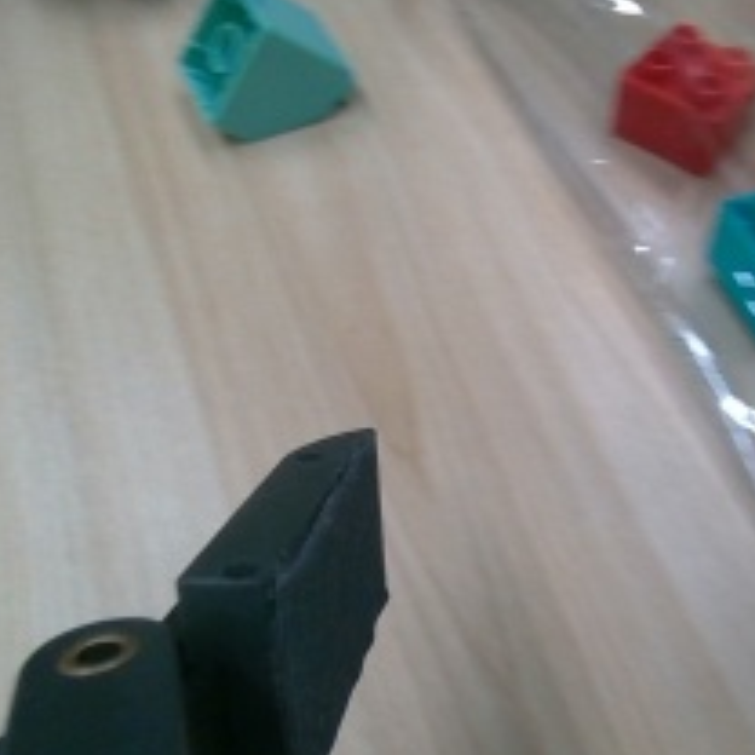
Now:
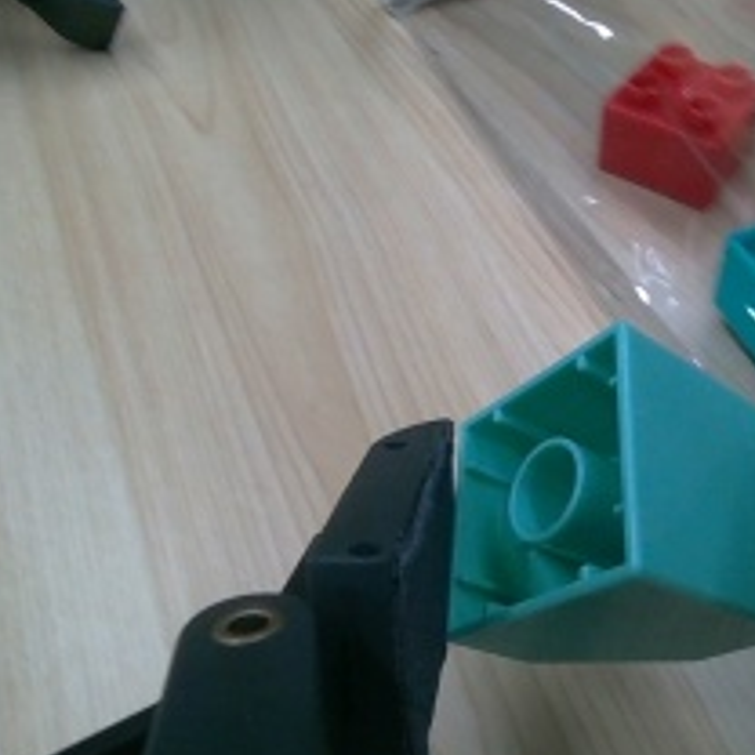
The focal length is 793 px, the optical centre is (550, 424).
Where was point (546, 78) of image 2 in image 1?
[567, 45]
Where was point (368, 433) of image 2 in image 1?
[401, 354]
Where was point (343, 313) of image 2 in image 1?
[380, 249]
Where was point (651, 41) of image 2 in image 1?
[667, 19]
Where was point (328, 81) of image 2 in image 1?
[367, 35]
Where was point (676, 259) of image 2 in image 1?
[675, 219]
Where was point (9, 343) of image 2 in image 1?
[84, 257]
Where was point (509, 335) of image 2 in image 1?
[527, 278]
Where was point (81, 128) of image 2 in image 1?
[140, 65]
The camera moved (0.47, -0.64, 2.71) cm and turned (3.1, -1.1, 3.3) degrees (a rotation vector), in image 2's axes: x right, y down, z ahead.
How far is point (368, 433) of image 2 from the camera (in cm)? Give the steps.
Match in image 1: (401, 354)
Lens distortion: small
Without the rotation = (401, 354) rotated by (-3.1, 1.1, -3.3) degrees = (415, 405)
Shift in x = 415 - 368 = 47 px
Pixels from centre = 415 - 550 = -135 px
Depth = (focal length * move right - pixels from centre * move ahead) / shift = (793 * 0.47 - (-135) * 2.71) / 47 = (372.71 - (-365.85)) / 47 = 738.56 / 47 = 15.7 cm
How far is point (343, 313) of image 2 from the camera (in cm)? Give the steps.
Match in image 1: (380, 249)
Lens distortion: small
Without the rotation = (380, 249) rotated by (-3.1, 1.1, -3.3) degrees = (389, 304)
Shift in x = 389 - 343 = 46 px
Pixels from centre = 389 - 550 = -161 px
Depth = (focal length * move right - pixels from centre * move ahead) / shift = (793 * 0.47 - (-161) * 2.71) / 46 = (372.71 - (-436.31)) / 46 = 809.02 / 46 = 17.6 cm
